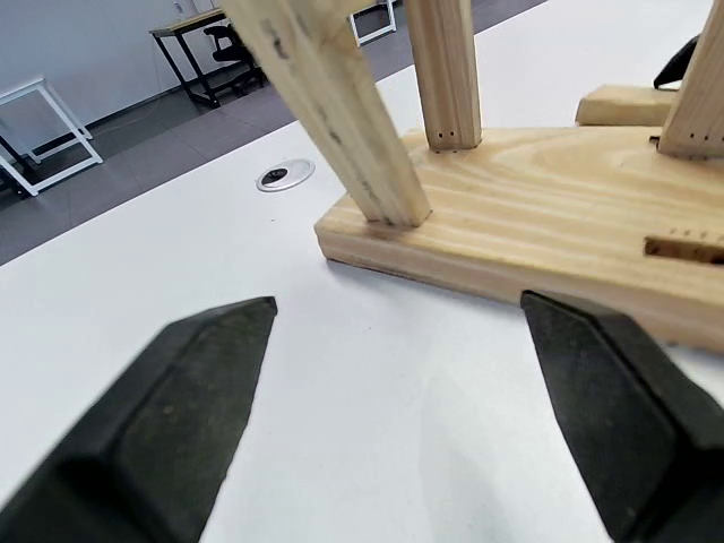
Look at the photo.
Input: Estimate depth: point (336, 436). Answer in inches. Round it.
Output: About 6 in
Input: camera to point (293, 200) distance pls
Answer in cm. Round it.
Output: About 30 cm
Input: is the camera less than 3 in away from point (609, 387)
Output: Yes
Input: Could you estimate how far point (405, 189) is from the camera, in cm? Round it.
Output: About 18 cm
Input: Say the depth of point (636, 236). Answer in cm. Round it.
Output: About 15 cm
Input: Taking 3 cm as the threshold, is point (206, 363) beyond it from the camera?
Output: Yes
